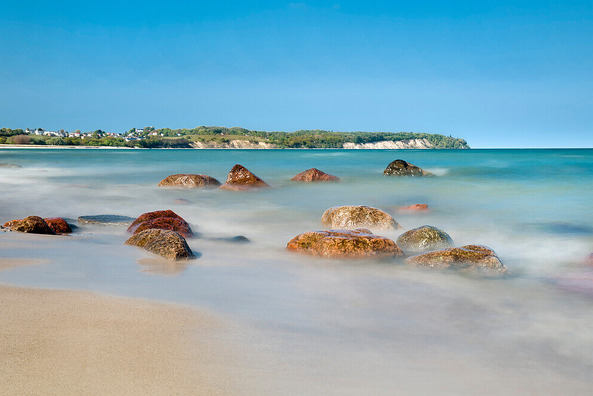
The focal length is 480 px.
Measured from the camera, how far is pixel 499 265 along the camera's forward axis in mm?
5605

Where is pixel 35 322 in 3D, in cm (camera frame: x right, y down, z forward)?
(-177, 85, 327)

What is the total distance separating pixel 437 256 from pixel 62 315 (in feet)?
13.4

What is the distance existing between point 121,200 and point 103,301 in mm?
10857

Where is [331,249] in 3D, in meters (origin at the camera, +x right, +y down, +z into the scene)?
(0.46, 0.67, 6.19)

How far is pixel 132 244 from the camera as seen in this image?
653 centimetres

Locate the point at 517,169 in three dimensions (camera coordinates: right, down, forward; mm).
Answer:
(13653, -1738, 29082)

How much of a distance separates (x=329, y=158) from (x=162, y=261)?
5176 cm

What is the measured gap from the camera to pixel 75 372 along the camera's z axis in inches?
101

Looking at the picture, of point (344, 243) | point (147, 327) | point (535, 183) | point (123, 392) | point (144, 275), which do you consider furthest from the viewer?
point (535, 183)

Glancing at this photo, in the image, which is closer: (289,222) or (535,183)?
(289,222)

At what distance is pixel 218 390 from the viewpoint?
251 centimetres

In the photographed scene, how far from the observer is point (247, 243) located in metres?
7.40

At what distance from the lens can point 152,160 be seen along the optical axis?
142ft

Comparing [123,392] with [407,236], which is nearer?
[123,392]

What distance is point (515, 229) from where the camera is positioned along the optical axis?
9.47 m

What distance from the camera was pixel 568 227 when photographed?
9.79m

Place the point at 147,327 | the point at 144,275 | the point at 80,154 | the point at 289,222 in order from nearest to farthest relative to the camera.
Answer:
1. the point at 147,327
2. the point at 144,275
3. the point at 289,222
4. the point at 80,154

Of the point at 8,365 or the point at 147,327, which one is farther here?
the point at 147,327

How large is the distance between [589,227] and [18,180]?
20.1 m

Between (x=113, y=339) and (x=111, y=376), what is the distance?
21.0 inches

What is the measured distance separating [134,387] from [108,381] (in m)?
0.16

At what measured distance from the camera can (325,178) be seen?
19432 mm
